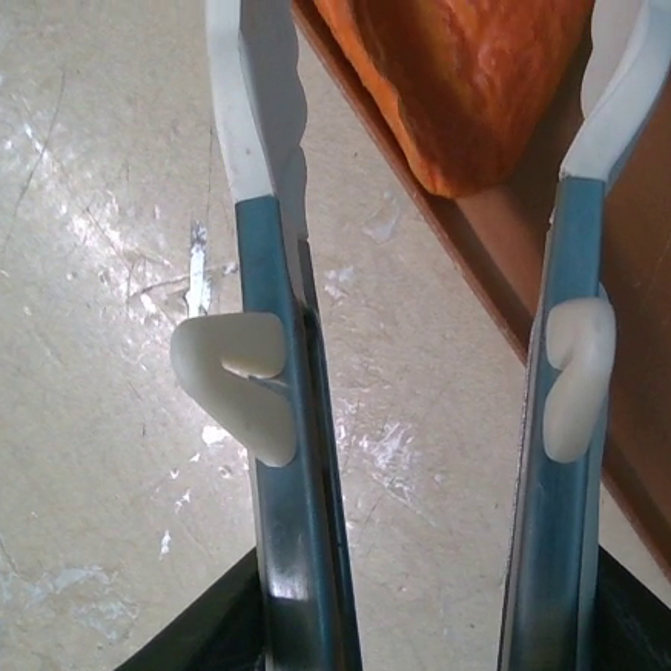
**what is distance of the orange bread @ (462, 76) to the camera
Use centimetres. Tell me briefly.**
Approximately 13.4 cm.

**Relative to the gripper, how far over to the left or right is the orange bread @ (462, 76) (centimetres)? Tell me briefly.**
Something like 0.8 cm right.

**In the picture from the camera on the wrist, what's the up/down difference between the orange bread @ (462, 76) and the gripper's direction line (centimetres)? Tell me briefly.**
6.8 cm up in the wrist view.

